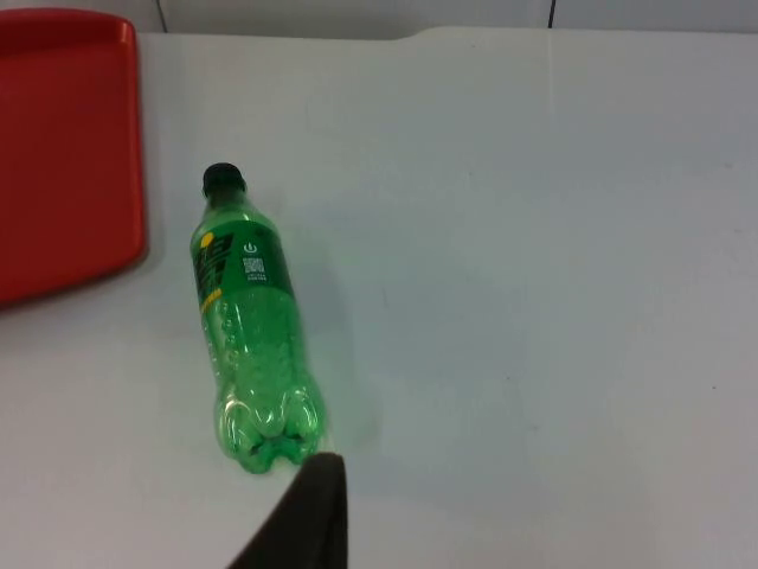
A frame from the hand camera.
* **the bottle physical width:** 2 in
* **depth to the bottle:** 16 in
